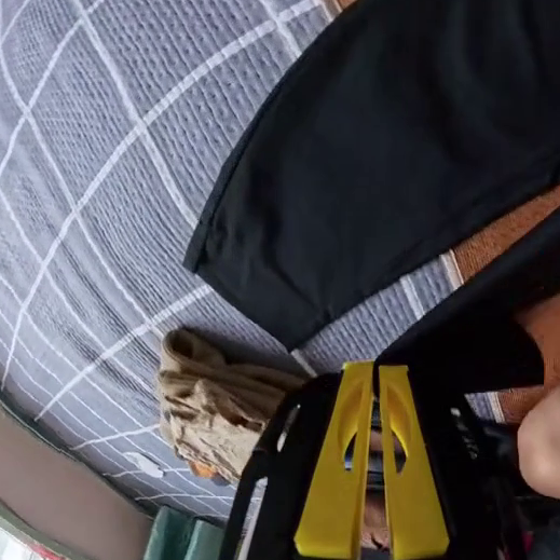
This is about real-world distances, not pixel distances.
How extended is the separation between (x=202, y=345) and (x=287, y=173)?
371mm

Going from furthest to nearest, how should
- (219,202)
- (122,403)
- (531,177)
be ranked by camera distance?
(122,403), (219,202), (531,177)

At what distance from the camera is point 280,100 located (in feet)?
1.198

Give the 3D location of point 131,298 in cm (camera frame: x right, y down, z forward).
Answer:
(-31.9, 2.3, 63.9)

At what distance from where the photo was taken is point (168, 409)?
0.565 metres

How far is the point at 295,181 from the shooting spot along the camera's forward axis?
1.322 ft

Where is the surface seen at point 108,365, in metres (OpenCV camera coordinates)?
(-0.503, 0.204, 0.812)

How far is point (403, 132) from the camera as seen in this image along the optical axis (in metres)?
0.332

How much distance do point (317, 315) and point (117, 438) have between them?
1166 mm

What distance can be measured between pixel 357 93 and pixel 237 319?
40.9 cm

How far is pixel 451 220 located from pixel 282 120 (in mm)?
248

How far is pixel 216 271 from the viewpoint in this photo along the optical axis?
0.509 m

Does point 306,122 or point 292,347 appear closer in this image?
point 306,122

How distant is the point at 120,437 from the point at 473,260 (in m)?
1.370

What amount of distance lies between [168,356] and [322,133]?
1.503 feet

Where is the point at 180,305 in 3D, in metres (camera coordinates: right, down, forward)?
(-0.195, 0.042, 0.601)

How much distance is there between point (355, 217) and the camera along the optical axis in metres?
0.400

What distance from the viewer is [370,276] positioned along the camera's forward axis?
0.430 m

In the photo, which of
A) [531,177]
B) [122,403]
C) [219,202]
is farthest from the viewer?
[122,403]

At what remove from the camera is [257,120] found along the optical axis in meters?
0.383

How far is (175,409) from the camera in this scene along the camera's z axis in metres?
0.556

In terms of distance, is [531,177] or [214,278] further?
[214,278]
